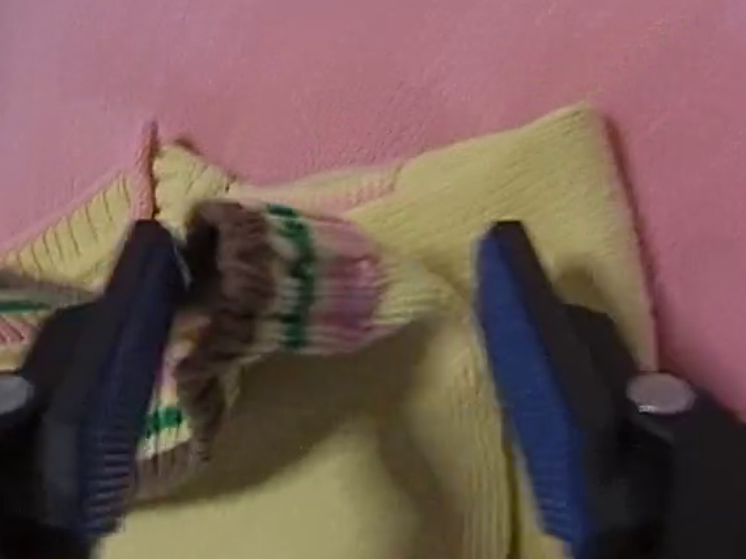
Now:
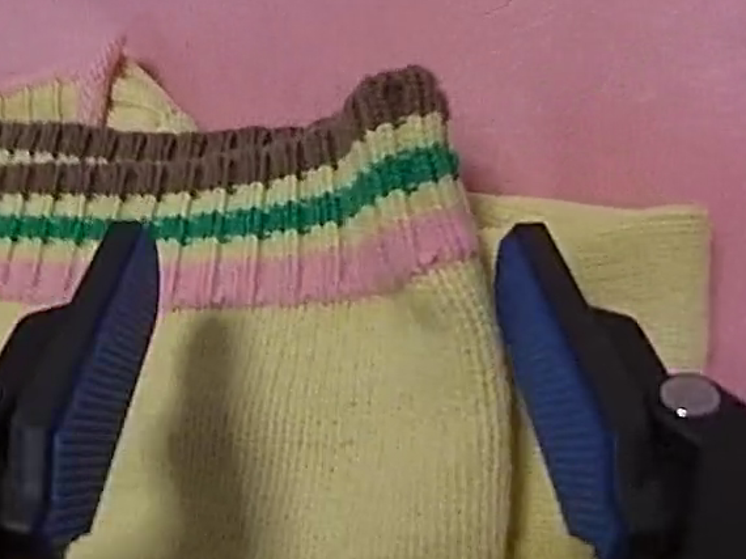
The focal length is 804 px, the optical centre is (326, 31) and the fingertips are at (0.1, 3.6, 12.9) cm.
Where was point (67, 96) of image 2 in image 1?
[129, 185]
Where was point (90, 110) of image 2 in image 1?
[143, 191]
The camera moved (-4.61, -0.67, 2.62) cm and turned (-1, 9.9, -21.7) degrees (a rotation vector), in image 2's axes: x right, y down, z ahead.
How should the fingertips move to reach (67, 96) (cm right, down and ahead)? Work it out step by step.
Match in image 1: (129, 185)
Lens distortion: small
With the camera's turn undone = (129, 185) rotated by (1, -9.9, 21.7) degrees = (-67, 64)
Shift in x = -67 - 67 = -134 px
Pixels from centre = -67 - 326 = -393 px
Depth = (focal length × move right - pixels from centre × move ahead) / shift = (804 × (-4.61) - (-393) × 2.62) / (-134) = (-3706.44 - (-1029.66)) / (-134) = -2676.78 / (-134) = 20.0 cm
Right of the camera ≈ -6.7 cm
Down from the camera ≈ 1.7 cm
Offset = (right, down, depth) - fingertips = (-6.7, 1.7, 20.0) - (0.1, 3.6, 12.9) = (-6.8, -1.9, 7.1) cm
Would closing now pinch that exact spot? no
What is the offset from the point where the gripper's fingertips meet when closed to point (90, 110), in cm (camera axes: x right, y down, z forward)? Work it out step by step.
Match in image 1: (143, 191)
Lens distortion: small
With the camera's turn undone = (143, 191) rotated by (1, -9.9, 21.7) degrees = (-54, 76)
Shift in x = -54 - 90 = -144 px
Pixels from centre = -54 - 326 = -380 px
Depth = (focal length × move right - pixels from centre × move ahead) / shift = (804 × (-4.61) - (-380) × 2.62) / (-144) = (-3706.44 - (-995.6)) / (-144) = -2710.84 / (-144) = 18.8 cm
Right of the camera ≈ -5.7 cm
Down from the camera ≈ 1.9 cm
Offset = (right, down, depth) - fingertips = (-5.7, 1.9, 18.8) - (0.1, 3.6, 12.9) = (-5.8, -1.7, 5.9) cm
Would closing now pinch that exact spot? no
